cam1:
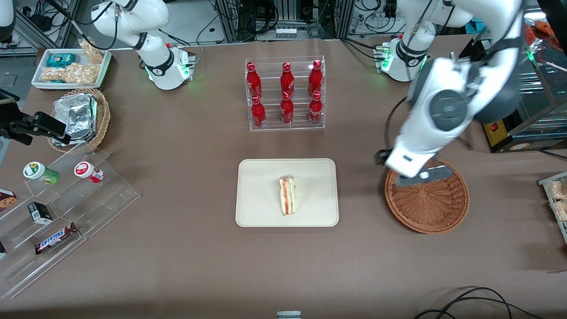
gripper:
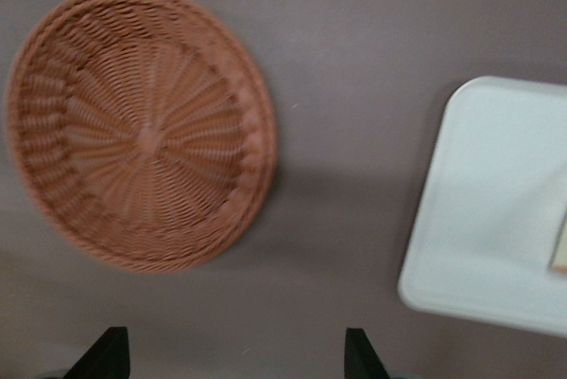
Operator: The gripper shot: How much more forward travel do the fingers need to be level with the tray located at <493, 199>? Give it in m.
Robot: 0.246 m
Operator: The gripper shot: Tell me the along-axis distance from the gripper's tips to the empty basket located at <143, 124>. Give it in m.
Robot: 0.278 m
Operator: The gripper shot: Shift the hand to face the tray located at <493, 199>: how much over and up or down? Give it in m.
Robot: 0.263 m right and 0.028 m up
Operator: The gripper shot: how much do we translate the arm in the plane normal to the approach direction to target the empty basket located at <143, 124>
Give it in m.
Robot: 0.128 m left and 0.111 m up
